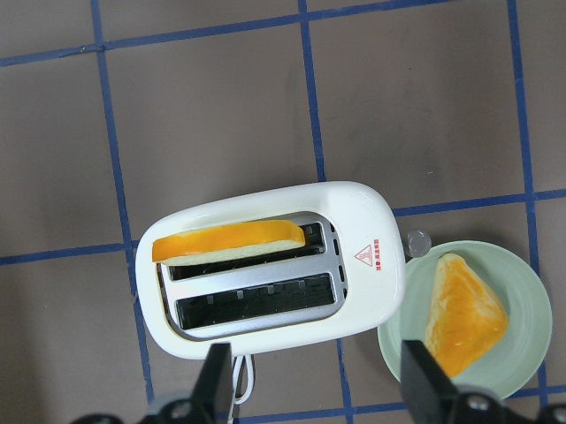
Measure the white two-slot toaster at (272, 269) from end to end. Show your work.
Real size ≈ 21.5 cm
Endpoints: (139, 295), (401, 245)
Size in the image = sqrt((401 - 139)^2 + (295 - 245)^2) = 267 px
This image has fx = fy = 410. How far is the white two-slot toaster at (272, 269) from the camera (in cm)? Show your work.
Depth = focal length * real size / size in the image = 410 * 21.5 / 267 = 33.0 cm
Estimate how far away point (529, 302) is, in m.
0.473
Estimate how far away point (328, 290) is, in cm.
34.2
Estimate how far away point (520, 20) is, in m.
0.461
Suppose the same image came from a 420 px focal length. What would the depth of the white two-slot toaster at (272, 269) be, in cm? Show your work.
Depth = focal length * real size / size in the image = 420 * 21.5 / 267 = 33.8 cm
